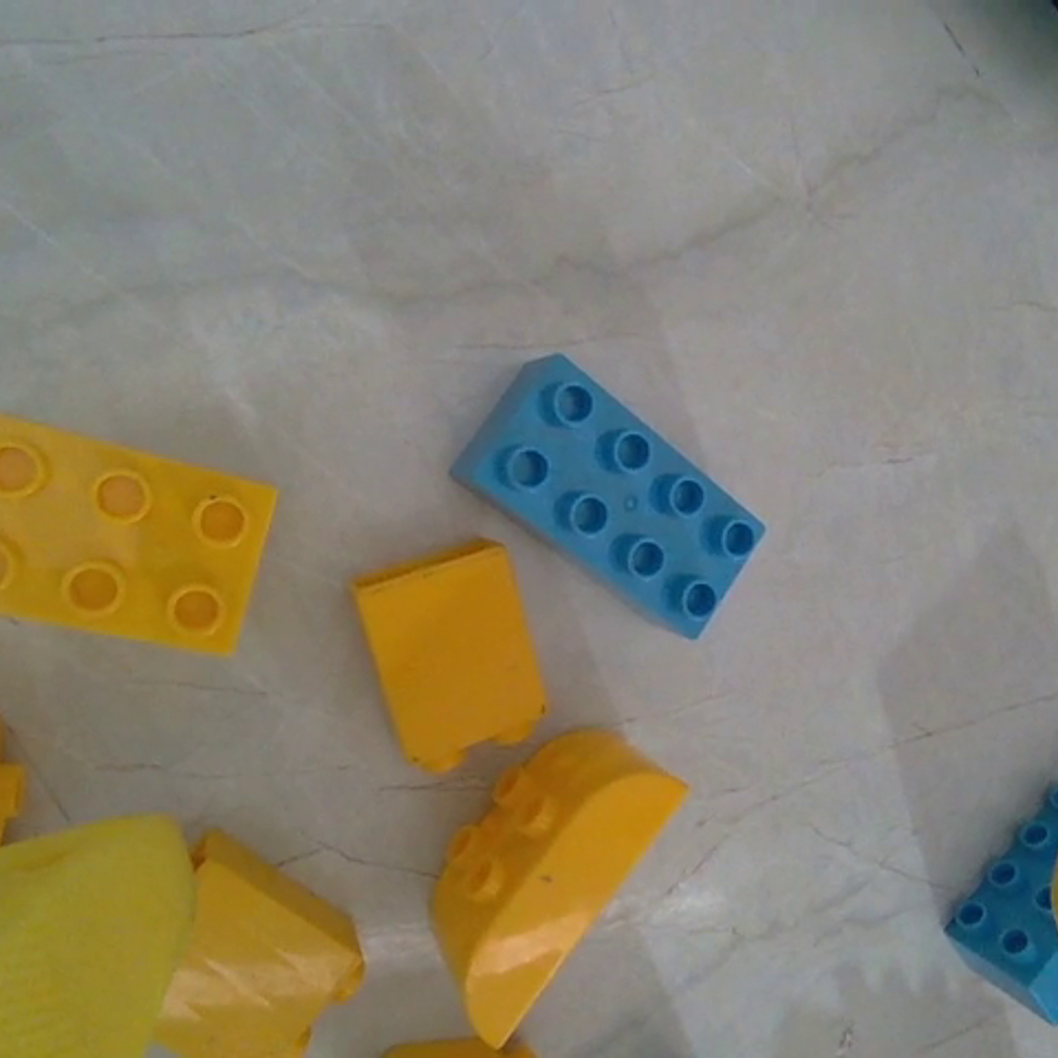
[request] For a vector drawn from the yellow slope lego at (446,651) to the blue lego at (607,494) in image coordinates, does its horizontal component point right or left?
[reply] right
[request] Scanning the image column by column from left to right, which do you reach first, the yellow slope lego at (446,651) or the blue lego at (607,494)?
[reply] the yellow slope lego
